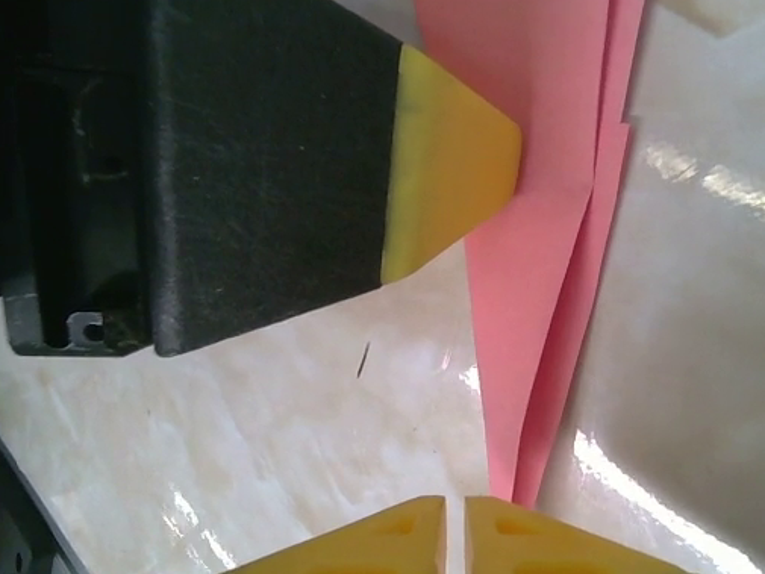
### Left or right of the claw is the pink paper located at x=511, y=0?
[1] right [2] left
[1]

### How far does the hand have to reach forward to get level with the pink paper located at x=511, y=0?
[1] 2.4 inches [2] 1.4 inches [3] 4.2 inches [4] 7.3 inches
[1]

